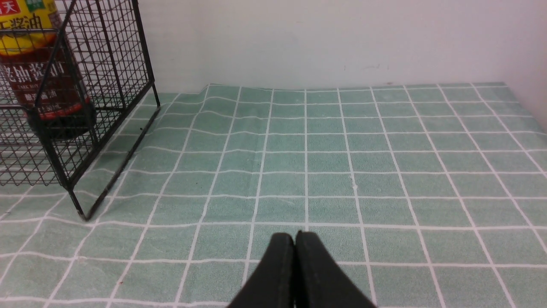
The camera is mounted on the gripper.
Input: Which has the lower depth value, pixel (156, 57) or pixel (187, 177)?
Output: pixel (187, 177)
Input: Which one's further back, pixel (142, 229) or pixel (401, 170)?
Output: pixel (401, 170)
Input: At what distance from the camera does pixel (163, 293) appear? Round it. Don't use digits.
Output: twenty-nine centimetres
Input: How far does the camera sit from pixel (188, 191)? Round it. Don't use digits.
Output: thirty-nine centimetres
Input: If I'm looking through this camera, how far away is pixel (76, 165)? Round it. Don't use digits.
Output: thirty-eight centimetres
